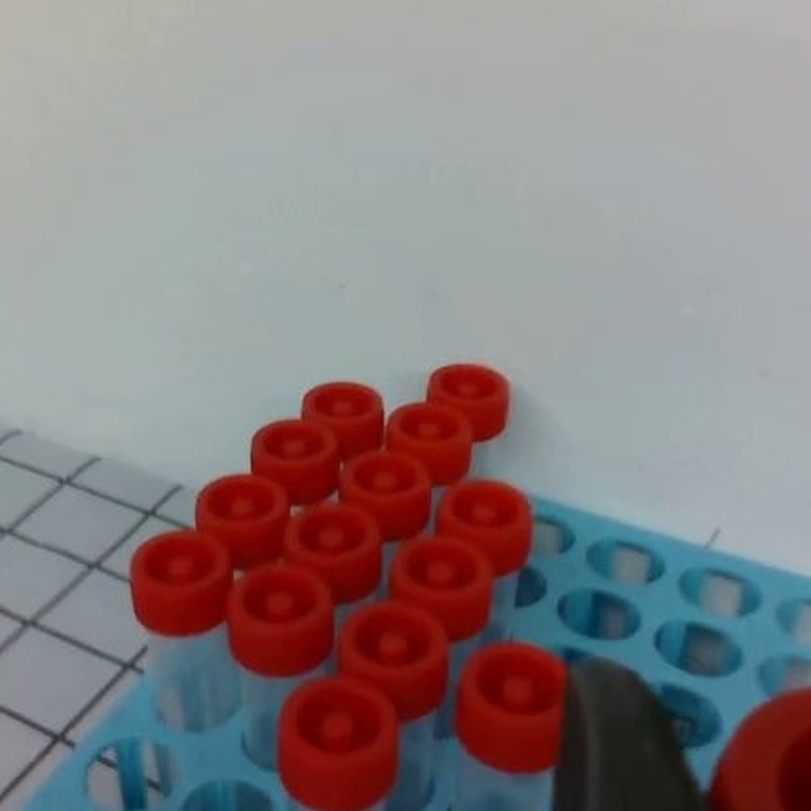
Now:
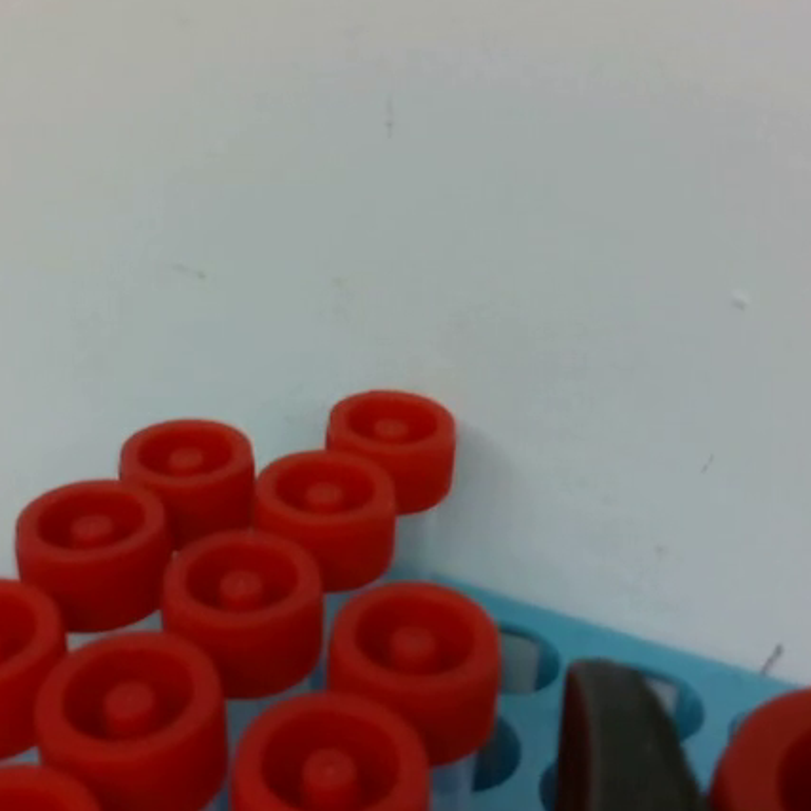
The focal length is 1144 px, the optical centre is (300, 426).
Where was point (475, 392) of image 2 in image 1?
[523, 364]
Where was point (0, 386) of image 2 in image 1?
[200, 353]
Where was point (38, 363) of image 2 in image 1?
[228, 338]
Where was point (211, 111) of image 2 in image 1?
[355, 184]
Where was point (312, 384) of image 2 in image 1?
[416, 356]
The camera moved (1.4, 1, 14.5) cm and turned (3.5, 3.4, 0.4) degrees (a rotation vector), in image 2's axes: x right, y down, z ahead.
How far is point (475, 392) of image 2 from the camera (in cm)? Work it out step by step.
Match in image 1: (523, 364)
Lens distortion: small
With the camera's turn undone = (523, 364) rotated by (-3.5, -3.4, -0.4) degrees = (453, 433)
Parallax in y = 433 - 392 = 41 px
Pixels from centre = 433 - 426 = 7 px
Depth = (focal length * move down - pixels from centre * move ahead) / parallax = (1144 * 1 - 7 * 14.5) / 41 = (1144 - 101.5) / 41 = 1042.5 / 41 = 25.4 cm
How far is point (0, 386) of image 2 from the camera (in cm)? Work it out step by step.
Match in image 1: (200, 353)
Lens distortion: small
With the camera's turn undone = (200, 353) rotated by (-3.5, -3.4, -0.4) degrees = (131, 424)
Parallax in x = 131 - 0 = 131 px
Pixels from centre = 131 - 300 = -169 px
Depth = (focal length * move right - pixels from centre * move ahead) / parallax = (1144 * 1.4 - (-169) * 14.5) / 131 = (1601.6 - (-2450.5)) / 131 = 4052.1 / 131 = 30.9 cm
